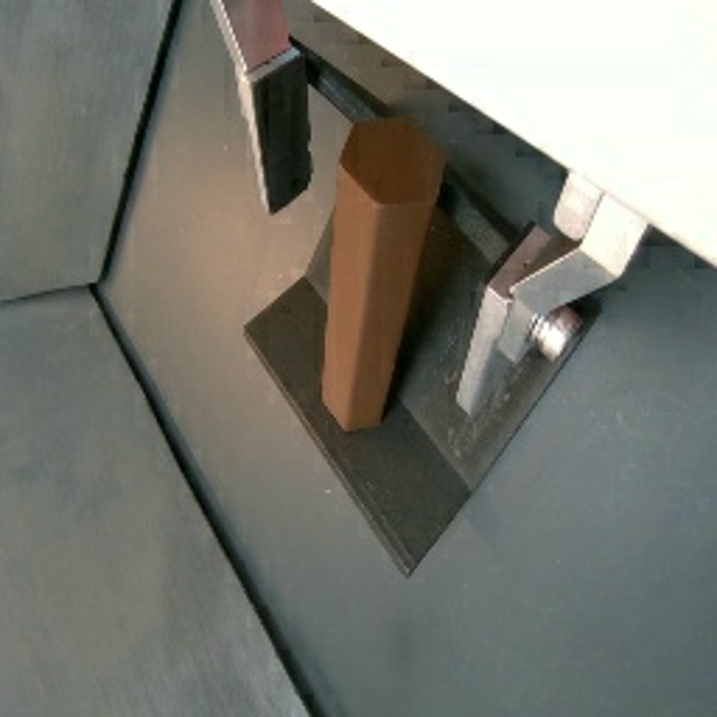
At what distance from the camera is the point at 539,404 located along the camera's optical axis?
18.1cm

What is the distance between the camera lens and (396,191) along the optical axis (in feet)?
0.393

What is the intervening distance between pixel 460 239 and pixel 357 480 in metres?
0.091

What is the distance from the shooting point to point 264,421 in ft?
0.888

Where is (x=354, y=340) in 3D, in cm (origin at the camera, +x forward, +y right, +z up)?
(15.8, 0.1, 0.5)

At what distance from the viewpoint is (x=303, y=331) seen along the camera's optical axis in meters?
0.222

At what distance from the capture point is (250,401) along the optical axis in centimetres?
27.6

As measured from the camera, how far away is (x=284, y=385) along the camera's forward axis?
210 millimetres

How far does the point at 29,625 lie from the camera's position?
0.275 metres

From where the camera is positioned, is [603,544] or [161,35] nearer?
[603,544]

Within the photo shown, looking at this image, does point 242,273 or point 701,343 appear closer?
point 701,343

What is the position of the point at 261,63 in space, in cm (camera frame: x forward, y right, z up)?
(13.7, -2.8, 7.0)

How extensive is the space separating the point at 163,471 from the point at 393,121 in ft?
0.835

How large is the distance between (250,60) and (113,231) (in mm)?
267

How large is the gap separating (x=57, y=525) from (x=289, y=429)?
17.7cm

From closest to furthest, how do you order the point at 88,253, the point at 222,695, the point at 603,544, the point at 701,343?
the point at 701,343 < the point at 603,544 < the point at 222,695 < the point at 88,253

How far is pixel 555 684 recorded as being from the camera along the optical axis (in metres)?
0.185

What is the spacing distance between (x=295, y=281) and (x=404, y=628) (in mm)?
152

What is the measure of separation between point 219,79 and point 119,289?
0.526ft

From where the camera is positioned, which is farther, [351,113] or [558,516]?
[558,516]

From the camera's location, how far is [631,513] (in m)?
0.166

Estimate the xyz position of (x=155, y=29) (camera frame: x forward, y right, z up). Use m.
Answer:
(0.285, -0.129, 0.163)

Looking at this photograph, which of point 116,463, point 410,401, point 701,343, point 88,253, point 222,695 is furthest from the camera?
point 88,253
